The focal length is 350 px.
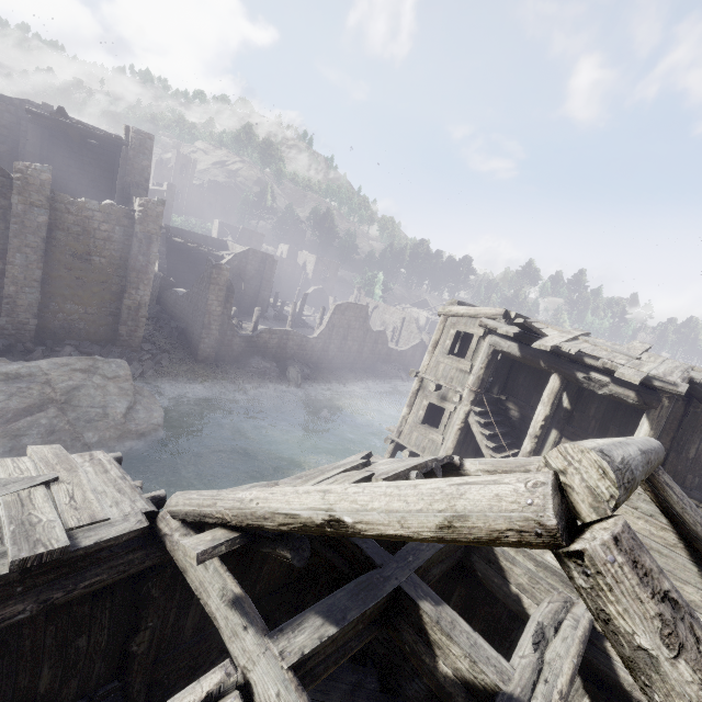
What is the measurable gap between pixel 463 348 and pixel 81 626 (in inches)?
531

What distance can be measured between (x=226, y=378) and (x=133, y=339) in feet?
20.7

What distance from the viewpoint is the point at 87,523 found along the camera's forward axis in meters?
4.44

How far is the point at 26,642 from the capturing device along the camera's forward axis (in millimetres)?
4203

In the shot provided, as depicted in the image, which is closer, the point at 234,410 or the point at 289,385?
the point at 234,410

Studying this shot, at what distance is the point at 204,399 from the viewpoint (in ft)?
71.9

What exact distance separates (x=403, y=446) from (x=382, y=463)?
7.22 meters

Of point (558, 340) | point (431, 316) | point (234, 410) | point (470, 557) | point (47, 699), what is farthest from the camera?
point (431, 316)

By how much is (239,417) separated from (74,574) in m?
17.9

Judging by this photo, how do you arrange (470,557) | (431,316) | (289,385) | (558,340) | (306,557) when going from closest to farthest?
(306,557), (470,557), (558,340), (289,385), (431,316)

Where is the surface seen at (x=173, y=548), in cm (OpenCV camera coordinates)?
(-231, 258, 458)

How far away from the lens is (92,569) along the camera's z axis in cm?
435

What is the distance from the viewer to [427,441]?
1308 cm

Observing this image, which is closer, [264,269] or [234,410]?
[234,410]

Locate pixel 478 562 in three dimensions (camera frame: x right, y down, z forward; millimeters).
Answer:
(2422, 4002, 6652)

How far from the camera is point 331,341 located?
34031 mm

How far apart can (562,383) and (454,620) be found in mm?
7529

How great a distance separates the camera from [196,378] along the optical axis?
23594 mm

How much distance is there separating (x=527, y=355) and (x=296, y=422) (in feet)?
53.9

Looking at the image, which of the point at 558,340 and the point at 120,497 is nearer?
the point at 120,497

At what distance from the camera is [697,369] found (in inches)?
376

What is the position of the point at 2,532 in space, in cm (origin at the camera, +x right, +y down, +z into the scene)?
(-406, 212, 409)

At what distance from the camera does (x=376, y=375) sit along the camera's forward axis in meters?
38.8
